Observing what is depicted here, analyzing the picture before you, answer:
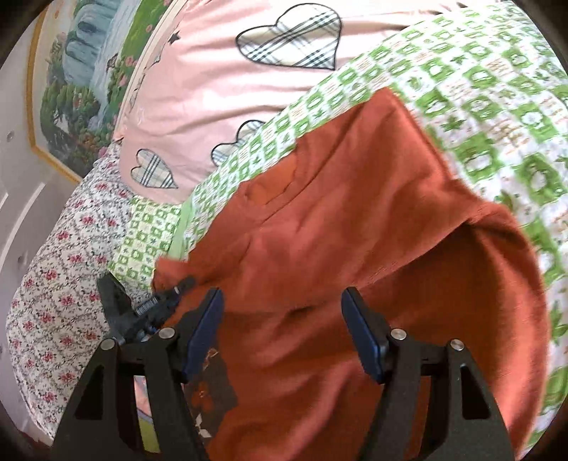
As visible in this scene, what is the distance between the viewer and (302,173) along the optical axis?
0.301m

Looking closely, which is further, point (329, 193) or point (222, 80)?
point (222, 80)

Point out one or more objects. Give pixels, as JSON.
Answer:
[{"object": "green-and-white checked cover", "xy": [496, 106]}, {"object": "floral sheet", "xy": [60, 283]}, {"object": "small rust-orange sweater", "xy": [355, 231]}]

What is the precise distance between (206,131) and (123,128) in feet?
1.905

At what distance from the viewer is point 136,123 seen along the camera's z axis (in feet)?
1.538

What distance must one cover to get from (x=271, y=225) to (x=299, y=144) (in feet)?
0.433

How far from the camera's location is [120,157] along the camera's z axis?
0.641m

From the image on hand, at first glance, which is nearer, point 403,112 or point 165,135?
point 403,112

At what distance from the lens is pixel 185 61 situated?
12.84 inches

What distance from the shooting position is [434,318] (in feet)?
0.366

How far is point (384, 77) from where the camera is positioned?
22.3 centimetres

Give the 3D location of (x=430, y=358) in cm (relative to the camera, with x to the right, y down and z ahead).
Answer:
(6.0, 5.0, 6.2)

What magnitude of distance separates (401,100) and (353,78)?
0.142 metres

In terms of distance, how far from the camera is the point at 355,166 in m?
0.227

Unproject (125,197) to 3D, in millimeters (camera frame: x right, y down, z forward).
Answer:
(-617, -142, 696)

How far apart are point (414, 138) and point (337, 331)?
0.627 feet

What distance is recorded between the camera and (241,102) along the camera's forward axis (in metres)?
0.408

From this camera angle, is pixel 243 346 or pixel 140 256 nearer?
pixel 243 346
